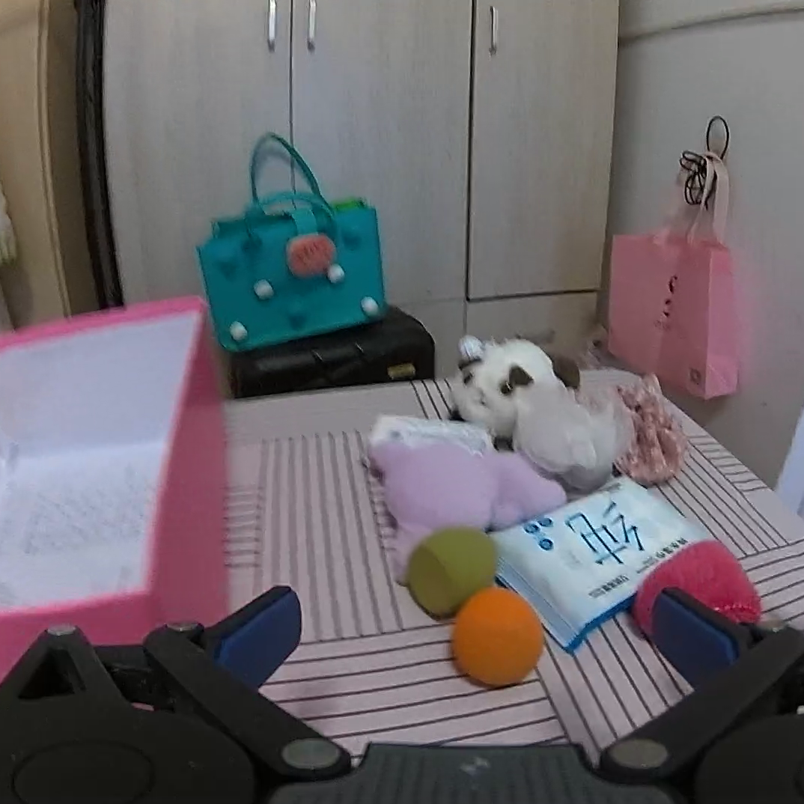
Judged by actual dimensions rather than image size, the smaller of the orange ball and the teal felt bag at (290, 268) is the orange ball.
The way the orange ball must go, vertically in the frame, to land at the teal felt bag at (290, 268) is up.
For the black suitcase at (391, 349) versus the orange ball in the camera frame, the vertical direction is up.
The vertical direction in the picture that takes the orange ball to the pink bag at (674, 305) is up.
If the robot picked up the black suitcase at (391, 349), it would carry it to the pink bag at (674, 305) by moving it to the right in the frame.
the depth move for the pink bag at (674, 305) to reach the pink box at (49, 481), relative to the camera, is closer
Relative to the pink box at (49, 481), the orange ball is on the right in the image.
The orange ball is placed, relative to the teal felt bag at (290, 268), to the right in this shot.
